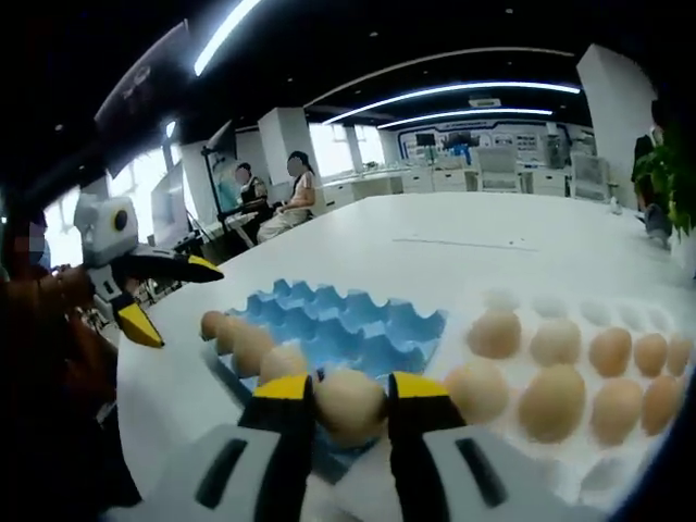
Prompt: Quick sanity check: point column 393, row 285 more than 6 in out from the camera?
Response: Yes.

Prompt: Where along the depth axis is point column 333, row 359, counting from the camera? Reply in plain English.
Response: The camera sees point column 333, row 359 at a depth of 7.1 in.

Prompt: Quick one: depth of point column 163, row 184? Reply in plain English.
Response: From the lens, point column 163, row 184 is about 22.1 in away.

